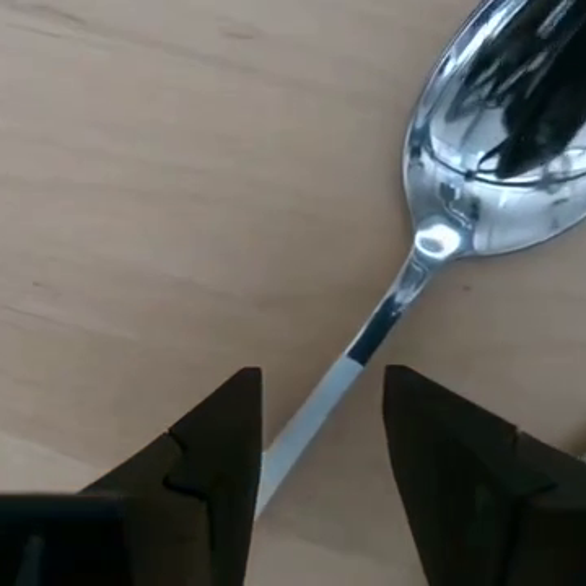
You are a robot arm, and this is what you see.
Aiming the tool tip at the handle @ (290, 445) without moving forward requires 0.6cm left and 1.8cm down.
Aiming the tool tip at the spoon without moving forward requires 4.2cm right and 5.9cm up.
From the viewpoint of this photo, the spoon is 9.1cm away.
